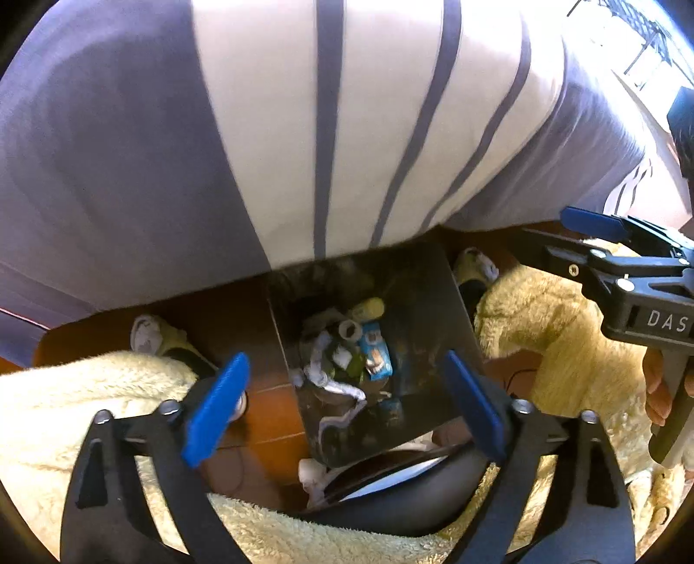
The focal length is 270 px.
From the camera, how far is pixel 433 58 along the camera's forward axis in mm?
83

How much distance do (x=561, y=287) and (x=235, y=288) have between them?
1.649 ft

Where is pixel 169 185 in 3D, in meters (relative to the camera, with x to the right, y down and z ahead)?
(-0.091, -0.048, 0.108)

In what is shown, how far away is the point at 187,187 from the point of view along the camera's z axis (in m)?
0.115

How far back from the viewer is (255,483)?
347 millimetres

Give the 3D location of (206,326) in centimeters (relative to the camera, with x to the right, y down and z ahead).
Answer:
(-24.3, 7.9, 40.7)

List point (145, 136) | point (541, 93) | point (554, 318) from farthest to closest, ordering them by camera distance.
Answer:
point (554, 318) > point (541, 93) > point (145, 136)

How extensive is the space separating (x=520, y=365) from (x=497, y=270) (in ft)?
0.714

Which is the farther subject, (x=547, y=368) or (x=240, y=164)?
(x=547, y=368)

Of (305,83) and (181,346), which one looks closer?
(305,83)

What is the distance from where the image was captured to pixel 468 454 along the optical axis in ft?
0.753

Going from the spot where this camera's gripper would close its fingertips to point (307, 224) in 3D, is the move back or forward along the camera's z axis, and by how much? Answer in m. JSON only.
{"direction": "forward", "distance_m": 0.061}

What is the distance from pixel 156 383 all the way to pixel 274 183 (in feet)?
0.732

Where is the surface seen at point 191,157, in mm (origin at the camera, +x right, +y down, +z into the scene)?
(-73, -56, 99)

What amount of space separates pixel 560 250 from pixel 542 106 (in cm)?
10.4

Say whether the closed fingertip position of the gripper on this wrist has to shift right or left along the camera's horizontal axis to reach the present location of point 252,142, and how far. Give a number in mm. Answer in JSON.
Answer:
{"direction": "left", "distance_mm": 44}

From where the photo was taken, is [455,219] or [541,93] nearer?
[541,93]

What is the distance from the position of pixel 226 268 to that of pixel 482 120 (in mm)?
225

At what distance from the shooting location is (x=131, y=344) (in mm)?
337

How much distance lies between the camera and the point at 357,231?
0.737 ft

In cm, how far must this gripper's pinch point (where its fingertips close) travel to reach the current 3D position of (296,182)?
9.6

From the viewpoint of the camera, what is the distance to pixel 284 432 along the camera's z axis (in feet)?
1.261

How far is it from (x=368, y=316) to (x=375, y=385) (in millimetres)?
119

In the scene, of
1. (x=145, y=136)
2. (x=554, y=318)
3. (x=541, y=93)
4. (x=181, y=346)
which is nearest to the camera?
(x=145, y=136)

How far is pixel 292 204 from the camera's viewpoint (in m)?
0.162

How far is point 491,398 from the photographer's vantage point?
2.94 inches

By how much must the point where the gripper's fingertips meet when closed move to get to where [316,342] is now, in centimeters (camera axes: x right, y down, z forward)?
(-5.2, 6.6, 29.6)
